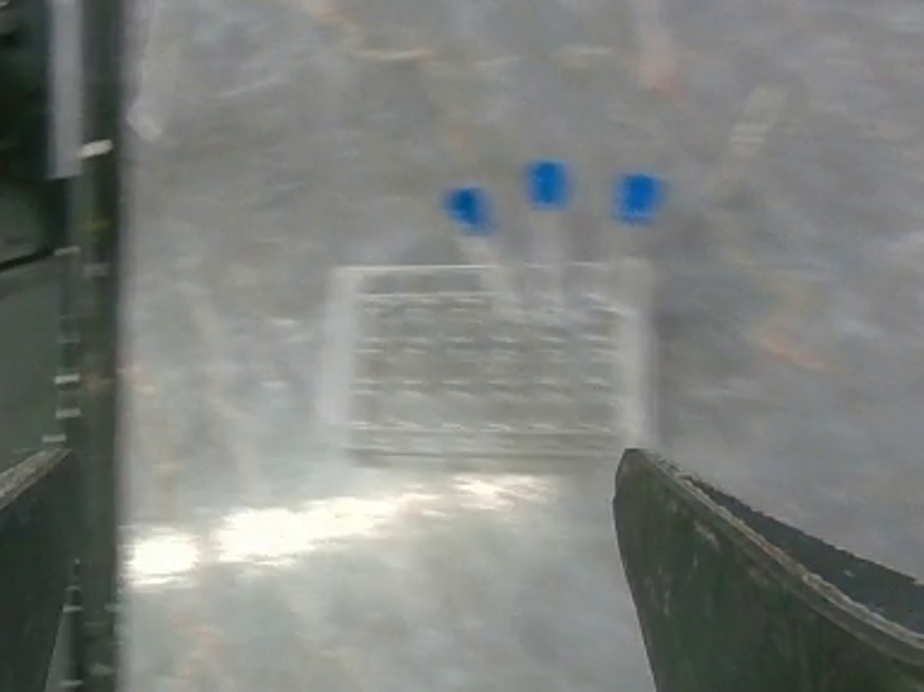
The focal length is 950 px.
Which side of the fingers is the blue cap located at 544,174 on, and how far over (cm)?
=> 7.2 cm to the right.
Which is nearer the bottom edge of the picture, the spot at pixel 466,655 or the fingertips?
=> The spot at pixel 466,655.
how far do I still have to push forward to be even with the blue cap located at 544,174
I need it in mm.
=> Approx. 196 mm.
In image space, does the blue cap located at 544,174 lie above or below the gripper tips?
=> Above.
